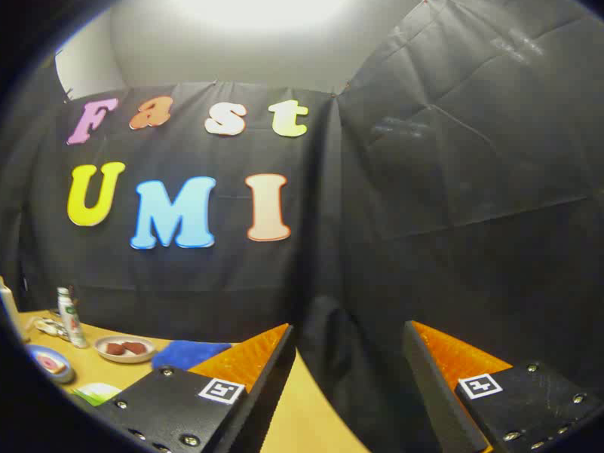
the point at (381, 152) depth estimate: 81.7 centimetres
range to the point at (522, 160): 32.5 centimetres
distance to the point at (246, 179) minus distance to the point at (551, 298): 75.6 centimetres
viewer distance to the point at (237, 337): 82.5 centimetres
which farther the point at (343, 102) vs the point at (219, 200): the point at (343, 102)
distance the point at (522, 160) to the point at (246, 179): 95.3 centimetres
